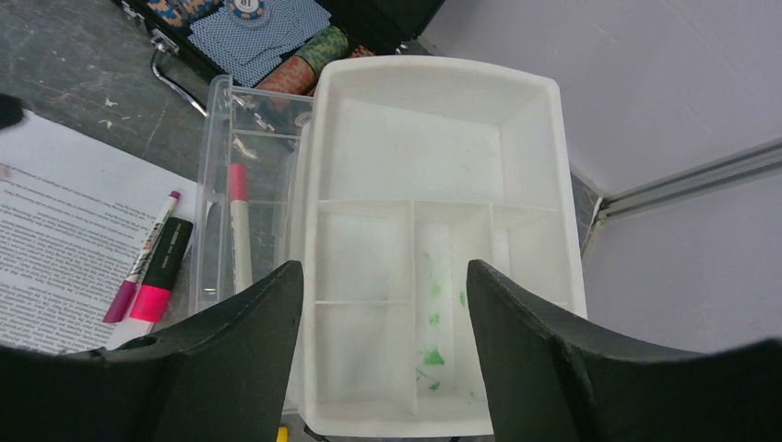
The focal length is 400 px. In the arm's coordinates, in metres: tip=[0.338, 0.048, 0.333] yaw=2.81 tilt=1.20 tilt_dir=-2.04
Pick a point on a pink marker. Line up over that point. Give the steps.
Pink marker: pixel (115, 315)
Spot straight below the gripper: (325, 296)
Offset right in the image: about -0.161 m
Offset up in the image: about -0.005 m
Image right, in the arm's axes = (cos(yaw), sin(yaw)) = (cos(2.81), sin(2.81)) = (-0.946, 0.326)
Image up, in the arm's axes = (-sin(yaw), cos(yaw)) = (-0.326, -0.946)
Move = offset right * image right + offset up * image up = -0.161 * (-0.946, 0.326) + (-0.005) * (-0.326, -0.946) = (0.154, -0.048) m
New position = tip + move = (0.338, 0.048) + (0.154, -0.048) = (0.492, 0.000) m
Distance to move = sqrt(0.154^2 + (-0.048)^2) = 0.161 m
Lined up before moving (within 0.02 m)? 0.161 >= 0.02, so no
